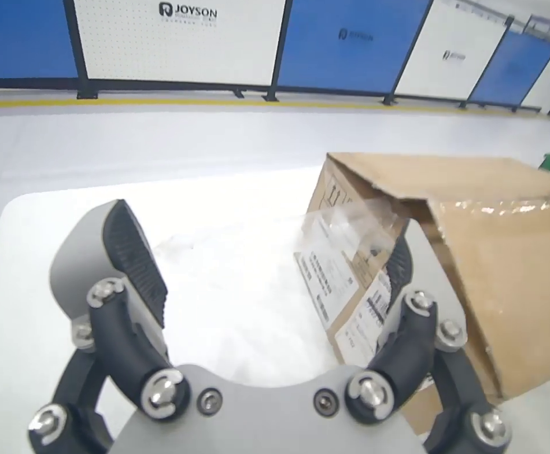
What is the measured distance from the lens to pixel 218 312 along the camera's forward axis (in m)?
0.323

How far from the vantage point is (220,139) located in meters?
1.828

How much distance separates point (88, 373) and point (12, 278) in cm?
32.6

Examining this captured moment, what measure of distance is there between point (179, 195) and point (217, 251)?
0.423 ft

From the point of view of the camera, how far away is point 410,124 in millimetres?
2724

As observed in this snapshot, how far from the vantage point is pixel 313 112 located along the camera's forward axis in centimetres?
244.6

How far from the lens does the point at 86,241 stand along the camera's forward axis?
8.5 centimetres

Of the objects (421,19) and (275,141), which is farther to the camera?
(421,19)

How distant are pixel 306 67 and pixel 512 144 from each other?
245.5 cm

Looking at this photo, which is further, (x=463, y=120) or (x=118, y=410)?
(x=463, y=120)

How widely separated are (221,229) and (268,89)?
2.351m

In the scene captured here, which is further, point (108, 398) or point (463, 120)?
point (463, 120)

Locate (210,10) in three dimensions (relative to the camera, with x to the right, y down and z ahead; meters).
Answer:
(-0.456, -1.533, 1.797)

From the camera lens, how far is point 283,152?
6.112ft

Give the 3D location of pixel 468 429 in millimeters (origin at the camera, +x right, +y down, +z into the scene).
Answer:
(46, 49, 66)

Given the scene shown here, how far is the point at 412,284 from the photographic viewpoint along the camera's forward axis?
9.2cm

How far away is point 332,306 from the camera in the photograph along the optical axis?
29.7cm

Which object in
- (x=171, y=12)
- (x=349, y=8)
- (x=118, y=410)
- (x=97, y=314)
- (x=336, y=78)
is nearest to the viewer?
(x=97, y=314)

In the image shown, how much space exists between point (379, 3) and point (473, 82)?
5.967 ft

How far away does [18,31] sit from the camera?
1482 millimetres

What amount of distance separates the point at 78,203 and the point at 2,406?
0.842ft

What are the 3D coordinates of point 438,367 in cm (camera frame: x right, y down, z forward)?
(4.8, 4.2, 8.3)

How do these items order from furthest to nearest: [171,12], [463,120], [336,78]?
[463,120], [336,78], [171,12]
